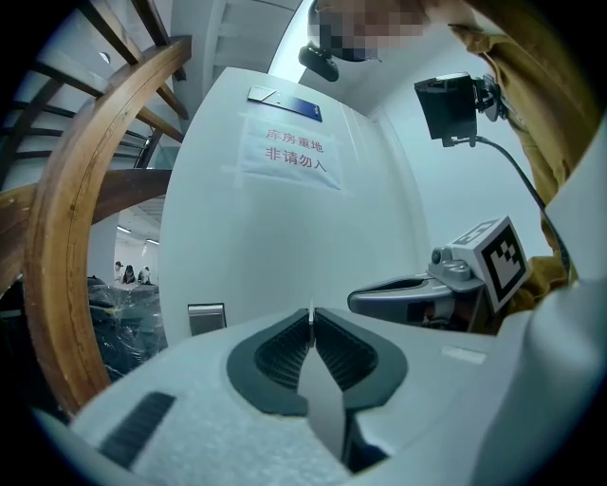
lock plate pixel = <207, 319>
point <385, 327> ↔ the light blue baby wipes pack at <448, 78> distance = Not in view
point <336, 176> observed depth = 465 mm
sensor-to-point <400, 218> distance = 612 mm
